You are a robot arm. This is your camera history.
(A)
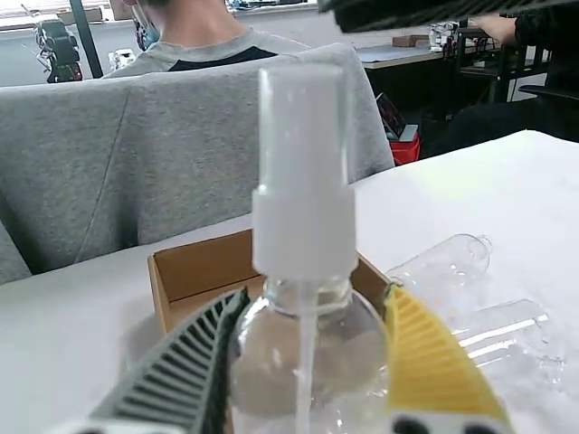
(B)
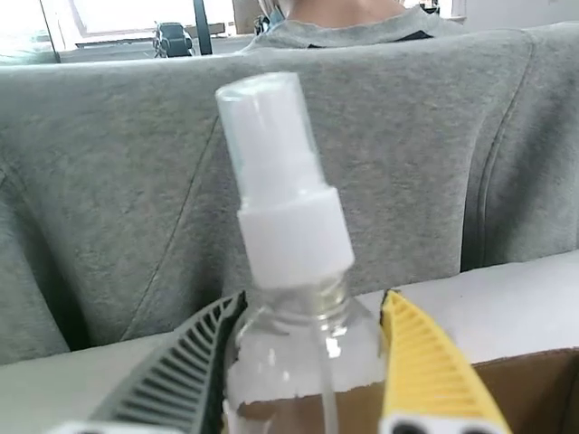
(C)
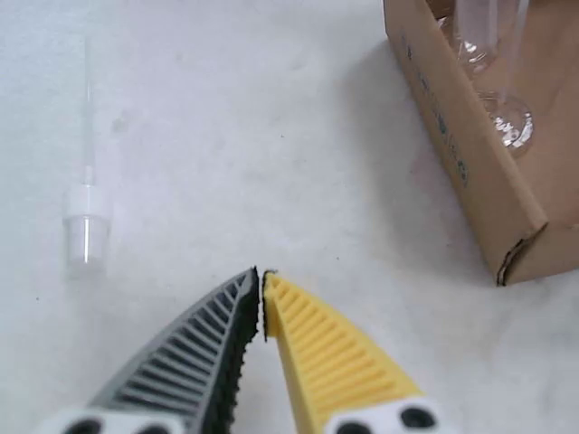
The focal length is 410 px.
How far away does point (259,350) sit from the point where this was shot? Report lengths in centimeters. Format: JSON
{"result_cm": 20.0}

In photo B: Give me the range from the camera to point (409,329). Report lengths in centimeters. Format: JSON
{"result_cm": 10.5}

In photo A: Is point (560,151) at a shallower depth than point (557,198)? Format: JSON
{"result": false}

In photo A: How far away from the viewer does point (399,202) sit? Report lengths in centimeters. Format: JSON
{"result_cm": 52.4}

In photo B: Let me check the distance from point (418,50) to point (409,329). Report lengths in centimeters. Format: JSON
{"result_cm": 21.6}

